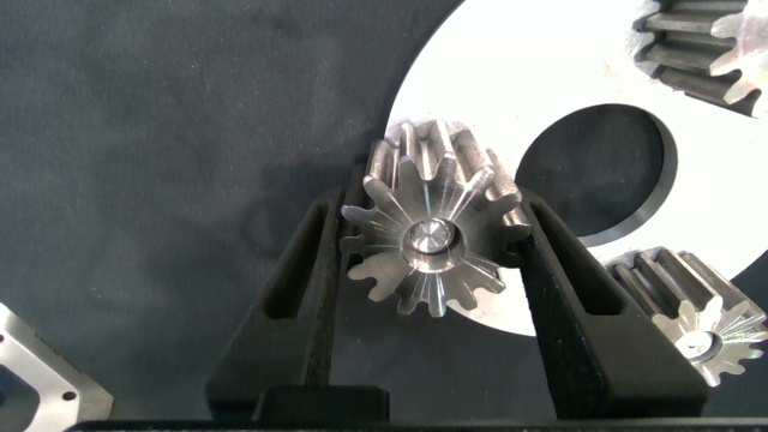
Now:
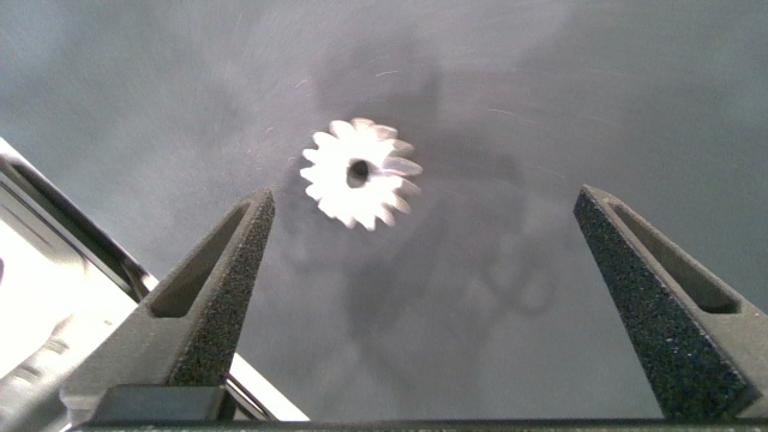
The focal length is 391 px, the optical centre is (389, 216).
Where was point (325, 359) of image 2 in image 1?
out of view
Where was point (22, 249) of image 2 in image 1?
[53, 378]
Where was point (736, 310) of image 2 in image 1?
on the gripper
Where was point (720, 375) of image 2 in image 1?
on the gripper
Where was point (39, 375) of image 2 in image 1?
out of view
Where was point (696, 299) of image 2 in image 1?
on the gripper
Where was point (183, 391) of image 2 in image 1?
on the gripper
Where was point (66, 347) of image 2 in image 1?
out of view
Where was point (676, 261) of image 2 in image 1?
on the gripper
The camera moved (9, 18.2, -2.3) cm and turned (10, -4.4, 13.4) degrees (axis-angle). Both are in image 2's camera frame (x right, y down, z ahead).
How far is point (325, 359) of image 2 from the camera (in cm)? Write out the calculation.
Match in image 1: out of view, so can't triangulate
Depth ≈ 25.1 cm
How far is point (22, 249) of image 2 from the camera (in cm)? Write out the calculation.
Match in image 1: (53, 378)
Lens distortion: small
Corrected for the turn = (53, 378) rotated by (-10, 4.4, -13.4) degrees = (125, 529)
Shift in y = 529 − 249 = 280 px
Pixels from centre = 529 − 216 = 313 px
Depth = (focal length × move down − pixels from centre × move ahead) / shift = (391 × 18.2 − 313 × (-2.3)) / 280 = (7116.2 − (-719.9)) / 280 = 7836.1 / 280 = 28.0 cm
